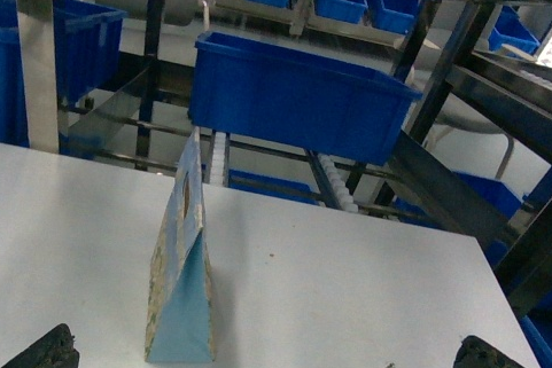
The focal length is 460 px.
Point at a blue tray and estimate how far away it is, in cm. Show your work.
Location: (329, 104)
Edge pixels: (194, 76), (402, 122)
Apparent size = √((402 − 194)² + (122 − 76)²) = 213 px
Real size ≈ 43.7 cm
Distance from the camera = focal length × real size / apparent size = 460 × 43.7 / 213 = 94.4 cm
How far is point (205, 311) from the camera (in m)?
0.34
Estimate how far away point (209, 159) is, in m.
0.85
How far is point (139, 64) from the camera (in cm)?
119.4
